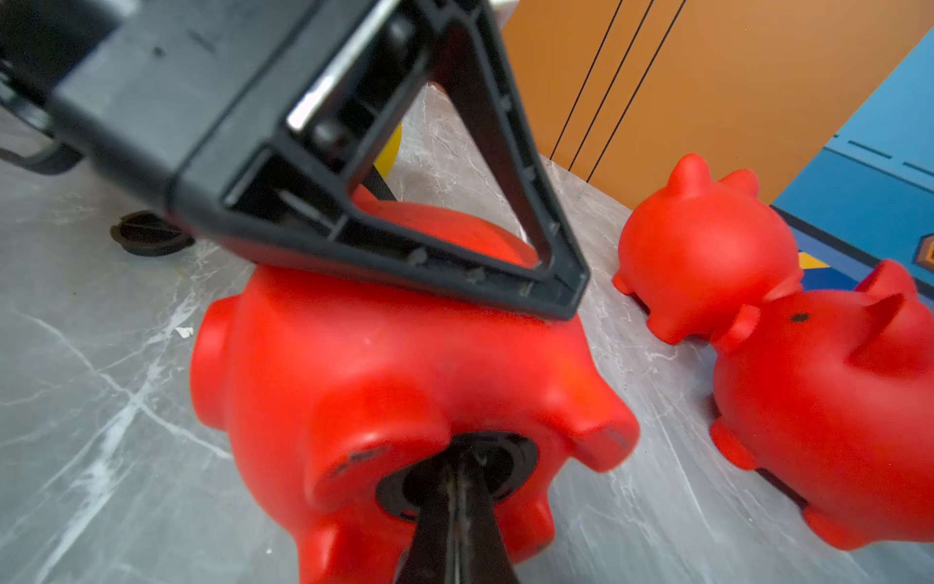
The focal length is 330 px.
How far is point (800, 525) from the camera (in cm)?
17.3
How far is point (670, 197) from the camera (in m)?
0.24
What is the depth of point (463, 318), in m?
0.07
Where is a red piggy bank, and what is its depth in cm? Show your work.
Location: (825, 363)
Edges: (822, 291), (822, 538)
Apparent size = 538 - 291 = 247 px
Real size: about 12.0 cm
Distance from the camera = focal length * real size / apparent size = 330 * 12.0 / 247 = 16.0 cm
